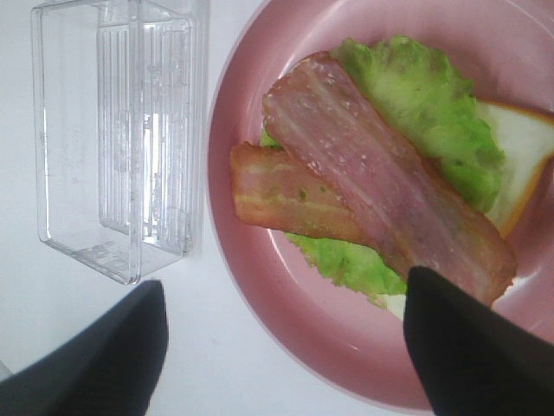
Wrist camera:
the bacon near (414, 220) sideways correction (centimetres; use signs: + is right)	+5.7
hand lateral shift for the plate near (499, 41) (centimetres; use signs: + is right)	+9.1
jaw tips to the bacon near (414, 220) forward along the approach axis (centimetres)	5.9
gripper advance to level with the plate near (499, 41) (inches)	3.3
